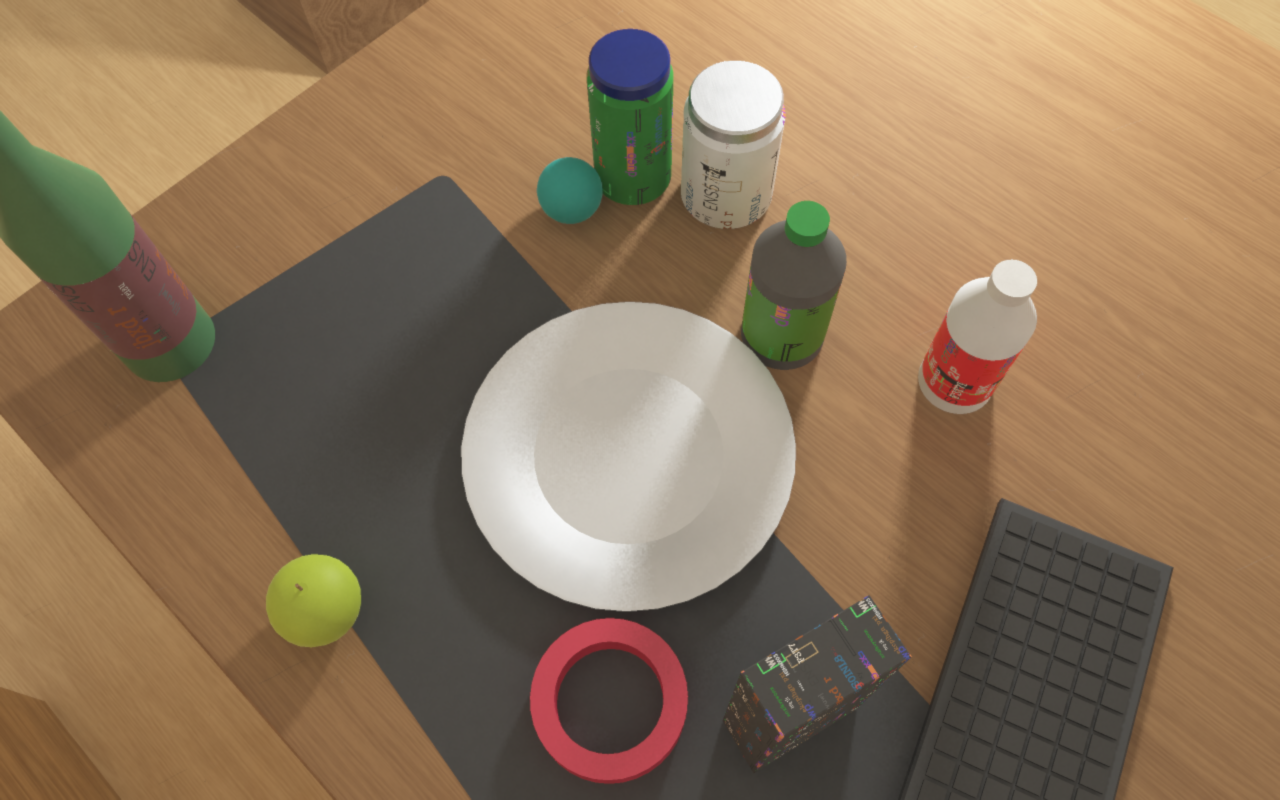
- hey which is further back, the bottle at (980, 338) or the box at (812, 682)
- the bottle
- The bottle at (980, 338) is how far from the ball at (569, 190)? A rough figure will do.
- roughly 35 centimetres
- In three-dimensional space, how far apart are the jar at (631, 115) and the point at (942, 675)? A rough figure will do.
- roughly 48 centimetres
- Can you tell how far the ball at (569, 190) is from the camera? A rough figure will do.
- roughly 87 centimetres
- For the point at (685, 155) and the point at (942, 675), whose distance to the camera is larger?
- the point at (685, 155)
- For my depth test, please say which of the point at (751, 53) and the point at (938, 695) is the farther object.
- the point at (751, 53)
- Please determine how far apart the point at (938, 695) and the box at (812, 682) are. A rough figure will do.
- roughly 20 centimetres
